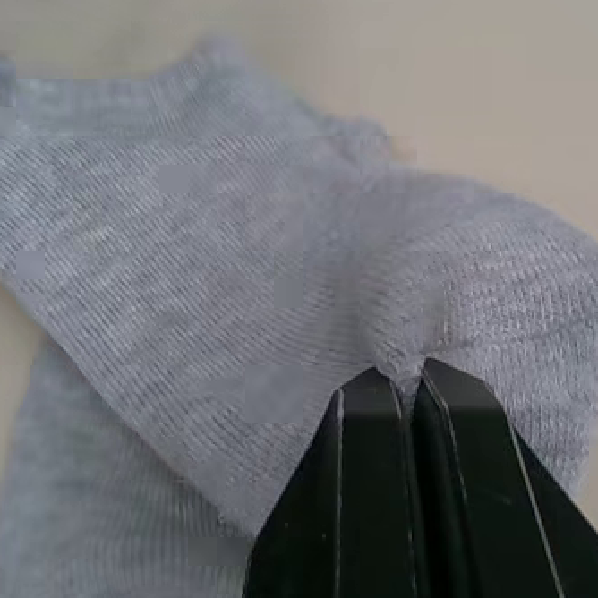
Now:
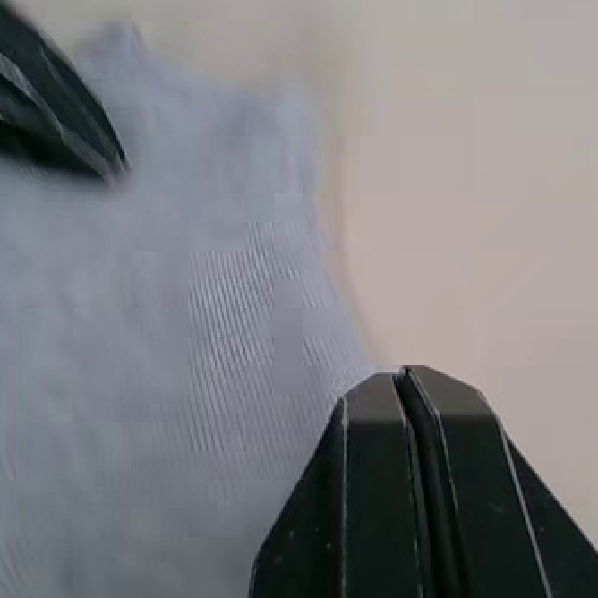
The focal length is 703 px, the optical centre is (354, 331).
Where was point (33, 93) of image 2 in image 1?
moved
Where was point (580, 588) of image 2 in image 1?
on the gripper
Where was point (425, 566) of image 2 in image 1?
on the gripper
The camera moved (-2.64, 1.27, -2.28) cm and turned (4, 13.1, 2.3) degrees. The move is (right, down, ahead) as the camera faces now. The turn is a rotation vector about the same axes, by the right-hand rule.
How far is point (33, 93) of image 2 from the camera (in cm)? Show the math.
Match in image 1: it moved, so can't triangulate
Depth by eye ≈ 16.7 cm
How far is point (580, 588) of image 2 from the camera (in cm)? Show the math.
Match in image 1: it moves with the camera, so can't triangulate
Depth by eye ≈ 6.0 cm
